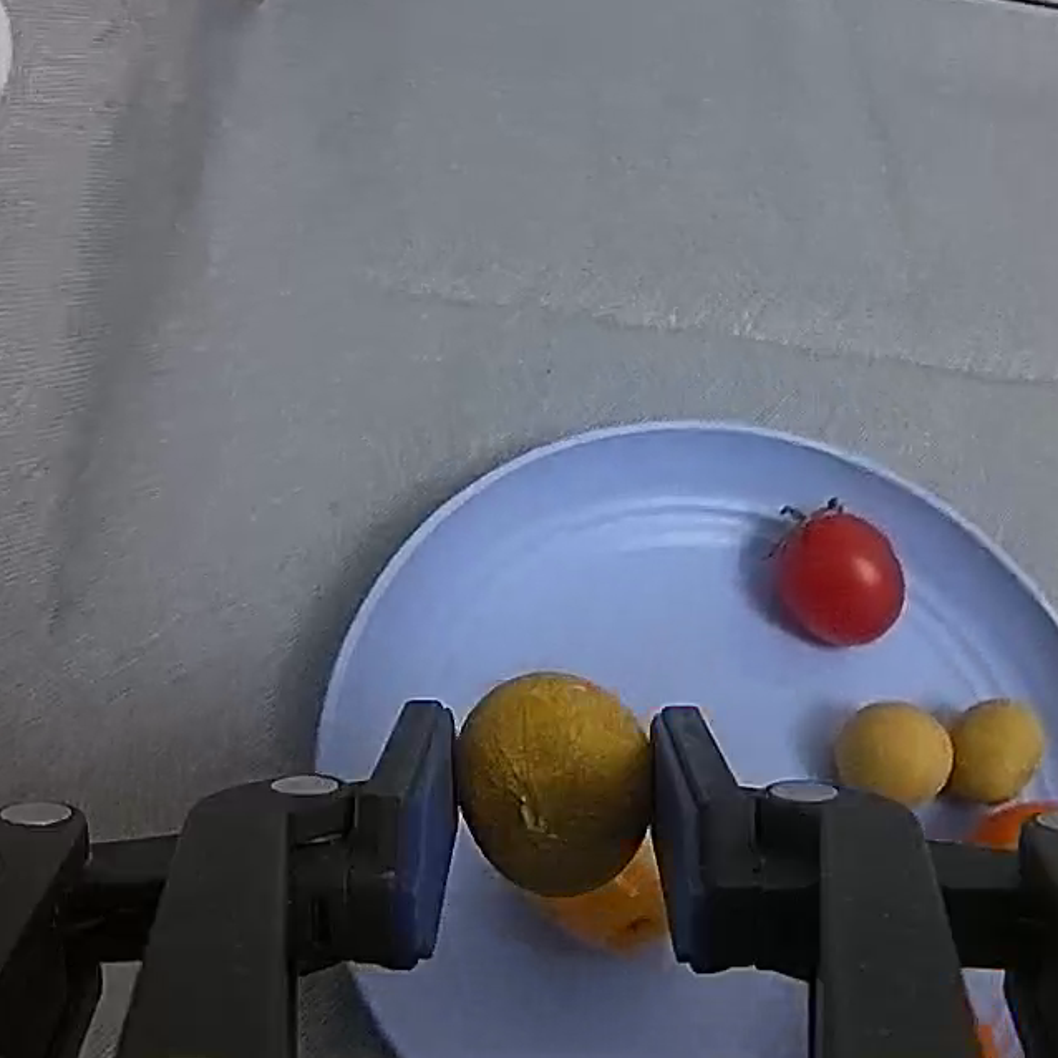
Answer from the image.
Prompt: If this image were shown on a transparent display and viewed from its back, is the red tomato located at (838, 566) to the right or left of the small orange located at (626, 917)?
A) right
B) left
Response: B) left

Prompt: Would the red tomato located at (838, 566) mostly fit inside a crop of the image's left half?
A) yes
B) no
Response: B) no

